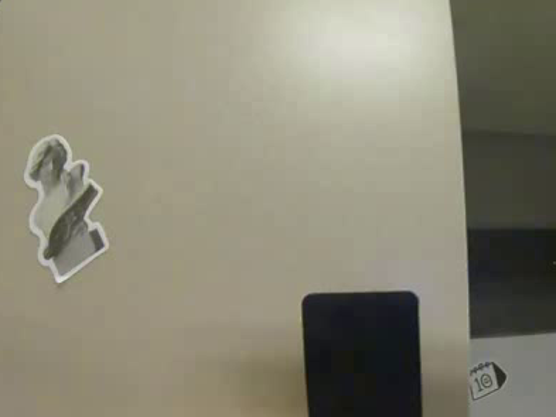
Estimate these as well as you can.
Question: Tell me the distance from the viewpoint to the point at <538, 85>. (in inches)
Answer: 10.4 in.

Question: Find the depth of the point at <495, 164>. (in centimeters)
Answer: 38.5 cm.

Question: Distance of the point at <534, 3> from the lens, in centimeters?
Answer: 17.5 cm.

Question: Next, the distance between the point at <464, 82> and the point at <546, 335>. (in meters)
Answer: 0.279 m.

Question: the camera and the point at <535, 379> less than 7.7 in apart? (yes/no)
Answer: No.

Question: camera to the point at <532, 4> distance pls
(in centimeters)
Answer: 17.7 cm.

